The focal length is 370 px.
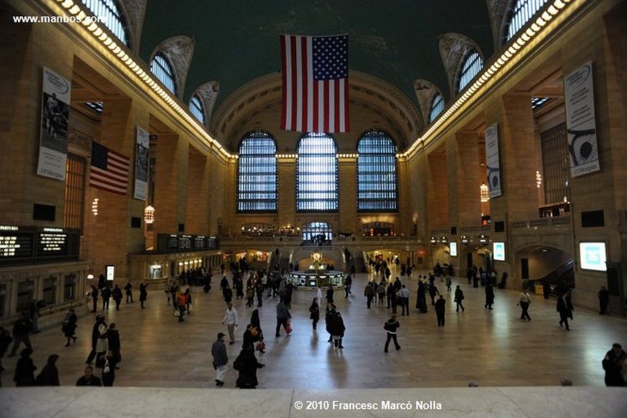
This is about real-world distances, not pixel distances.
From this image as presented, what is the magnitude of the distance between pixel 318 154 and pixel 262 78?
13.2 metres

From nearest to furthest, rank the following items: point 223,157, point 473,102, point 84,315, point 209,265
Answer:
point 84,315
point 473,102
point 209,265
point 223,157

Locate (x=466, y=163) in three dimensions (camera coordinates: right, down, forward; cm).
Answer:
(1185, -354, 2875)

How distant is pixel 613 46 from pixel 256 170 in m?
37.2

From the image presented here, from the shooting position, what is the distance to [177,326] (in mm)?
11555

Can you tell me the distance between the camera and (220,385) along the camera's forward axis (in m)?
6.70

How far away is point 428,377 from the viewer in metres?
7.11

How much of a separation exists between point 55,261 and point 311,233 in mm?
34143

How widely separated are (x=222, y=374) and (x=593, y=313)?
13751 mm

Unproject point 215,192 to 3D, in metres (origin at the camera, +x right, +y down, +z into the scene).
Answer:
(-10.44, -1.72, 39.38)

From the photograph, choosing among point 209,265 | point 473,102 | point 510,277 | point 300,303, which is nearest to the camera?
point 300,303

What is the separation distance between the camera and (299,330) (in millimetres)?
11125

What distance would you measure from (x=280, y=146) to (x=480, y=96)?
86.3 feet

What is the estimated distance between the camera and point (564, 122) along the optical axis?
2842 cm

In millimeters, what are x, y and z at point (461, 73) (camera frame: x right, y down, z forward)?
(11169, -10244, 27984)

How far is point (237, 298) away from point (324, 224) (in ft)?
94.7

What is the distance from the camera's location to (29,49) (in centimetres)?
1331

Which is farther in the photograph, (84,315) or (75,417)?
(84,315)

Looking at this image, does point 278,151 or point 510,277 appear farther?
point 278,151

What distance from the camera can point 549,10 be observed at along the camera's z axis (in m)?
16.1

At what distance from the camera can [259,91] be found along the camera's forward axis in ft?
127

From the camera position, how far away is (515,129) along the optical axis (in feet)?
70.7

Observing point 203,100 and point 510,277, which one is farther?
point 203,100
